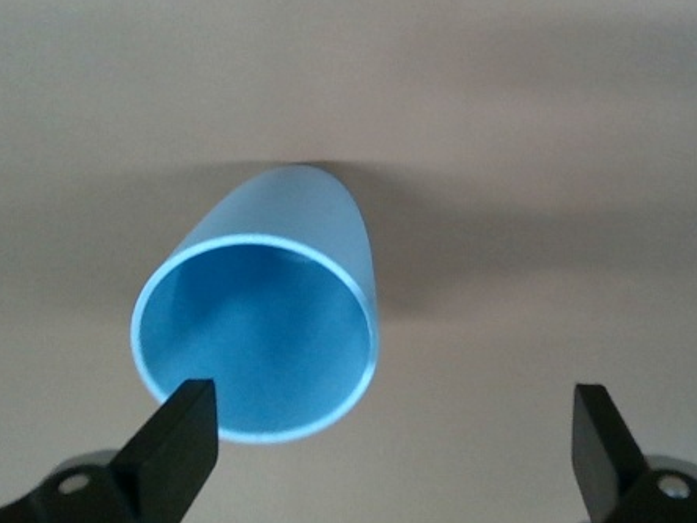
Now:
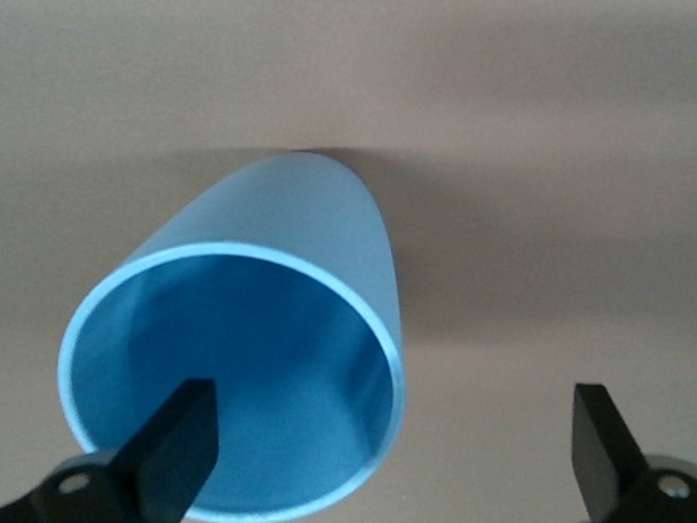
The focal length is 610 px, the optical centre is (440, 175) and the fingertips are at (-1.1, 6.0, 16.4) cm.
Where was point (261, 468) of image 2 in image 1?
[270, 403]
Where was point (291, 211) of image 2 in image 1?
[292, 210]
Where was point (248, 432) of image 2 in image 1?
[262, 382]
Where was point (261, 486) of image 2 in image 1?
[270, 415]
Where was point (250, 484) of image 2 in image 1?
[262, 414]
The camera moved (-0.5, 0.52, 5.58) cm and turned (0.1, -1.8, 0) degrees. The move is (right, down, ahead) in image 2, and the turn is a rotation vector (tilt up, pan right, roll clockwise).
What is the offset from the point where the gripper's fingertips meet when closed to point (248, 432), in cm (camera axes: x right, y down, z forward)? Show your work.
In image 1: (262, 382)
Lens distortion: small
Corrected for the turn = (262, 382) rotated by (-0.1, 1.8, 0) degrees = (283, 381)
Parallax in y = 381 - 432 = -51 px
Pixels from centre = 381 - 175 = 206 px
Depth = (focal length · move down - pixels from centre · move ahead) / parallax = (610 · 0.52 - 206 · 5.58) / (-51) = (317.2 - 1149.48) / (-51) = -832.28 / (-51) = 16.3 cm
Right of the camera = (x - centre x) · depth / focal length = (248 - 440) · 16.3 / 610 = -5.1 cm
Down from the camera = (y - centre y) · depth / focal length = (432 - 175) · 16.3 / 610 = 6.9 cm
From the fingertips = (right, down, depth) - fingertips = (-5.1, 6.9, 16.3) - (-1.1, 6.0, 16.4) = (-4.0, 0.9, -0.1) cm
Is that point where the fingertips would close? maybe
